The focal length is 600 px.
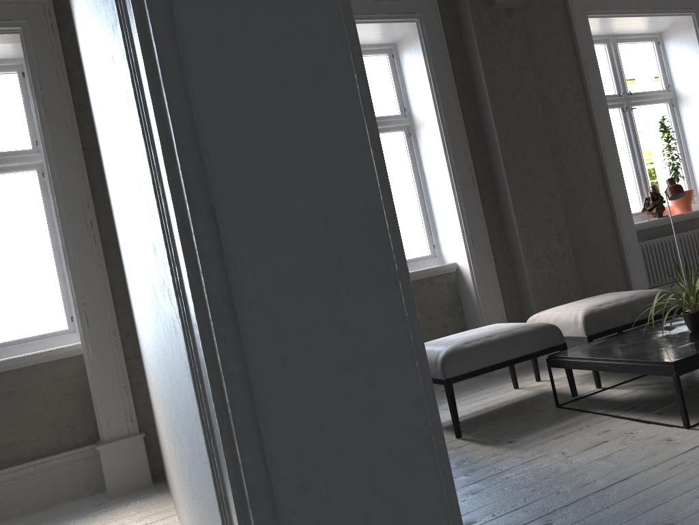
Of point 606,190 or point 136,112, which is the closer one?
point 136,112

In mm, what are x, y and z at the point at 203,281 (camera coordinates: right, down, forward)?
(-162, 18, 569)

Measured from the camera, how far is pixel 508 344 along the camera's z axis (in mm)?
3351

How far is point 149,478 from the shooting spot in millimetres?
3520

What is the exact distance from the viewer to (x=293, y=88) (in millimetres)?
600

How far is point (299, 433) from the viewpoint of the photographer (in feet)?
1.86

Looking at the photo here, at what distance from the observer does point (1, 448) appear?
348 centimetres

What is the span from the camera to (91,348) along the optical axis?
3.50 meters

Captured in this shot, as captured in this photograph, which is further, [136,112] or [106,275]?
[106,275]

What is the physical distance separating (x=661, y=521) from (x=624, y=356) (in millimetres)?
1162

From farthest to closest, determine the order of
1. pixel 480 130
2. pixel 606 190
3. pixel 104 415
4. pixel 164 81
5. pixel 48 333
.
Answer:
1. pixel 606 190
2. pixel 480 130
3. pixel 48 333
4. pixel 104 415
5. pixel 164 81

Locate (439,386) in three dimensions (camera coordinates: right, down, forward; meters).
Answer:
(0.48, 0.94, 4.59)

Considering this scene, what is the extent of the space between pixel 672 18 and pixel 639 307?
3566 millimetres

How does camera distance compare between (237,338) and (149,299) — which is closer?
(237,338)

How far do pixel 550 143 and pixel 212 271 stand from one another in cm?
485

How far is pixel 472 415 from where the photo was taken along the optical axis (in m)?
3.57

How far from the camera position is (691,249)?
225 inches

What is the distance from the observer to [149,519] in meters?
2.92

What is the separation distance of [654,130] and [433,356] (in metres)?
9.60

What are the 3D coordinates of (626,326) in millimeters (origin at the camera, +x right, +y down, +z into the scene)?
(1537, 390, 3697)

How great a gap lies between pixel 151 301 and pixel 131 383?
7.27ft

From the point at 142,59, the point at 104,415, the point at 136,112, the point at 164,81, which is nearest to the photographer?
the point at 164,81

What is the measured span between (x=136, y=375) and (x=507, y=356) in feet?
7.13
